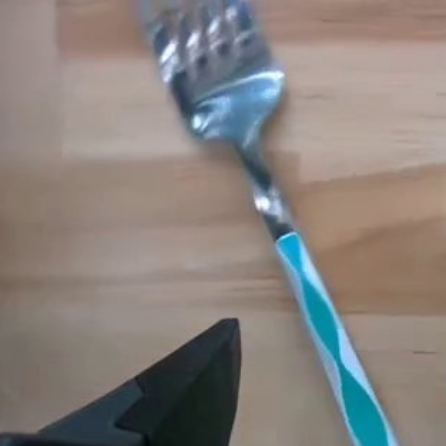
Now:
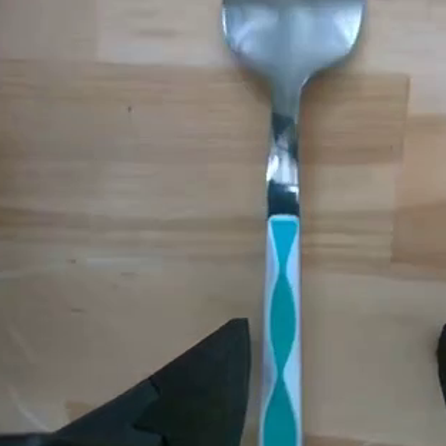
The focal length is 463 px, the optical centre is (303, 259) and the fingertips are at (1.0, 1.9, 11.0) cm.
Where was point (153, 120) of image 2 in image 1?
[121, 197]
